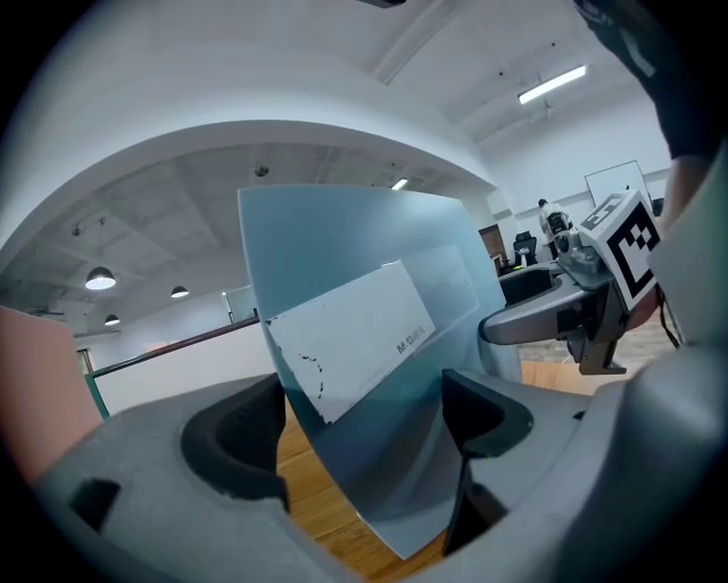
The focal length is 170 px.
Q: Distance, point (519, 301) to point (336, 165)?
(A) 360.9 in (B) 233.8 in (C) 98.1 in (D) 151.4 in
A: (D) 151.4 in
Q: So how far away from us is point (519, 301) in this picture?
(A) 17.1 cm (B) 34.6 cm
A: (A) 17.1 cm
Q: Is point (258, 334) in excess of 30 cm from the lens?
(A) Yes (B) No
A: (A) Yes
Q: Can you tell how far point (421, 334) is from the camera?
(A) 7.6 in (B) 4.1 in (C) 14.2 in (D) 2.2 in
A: (B) 4.1 in
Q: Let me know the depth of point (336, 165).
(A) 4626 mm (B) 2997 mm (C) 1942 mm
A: (B) 2997 mm
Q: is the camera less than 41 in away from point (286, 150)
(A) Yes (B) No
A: (B) No
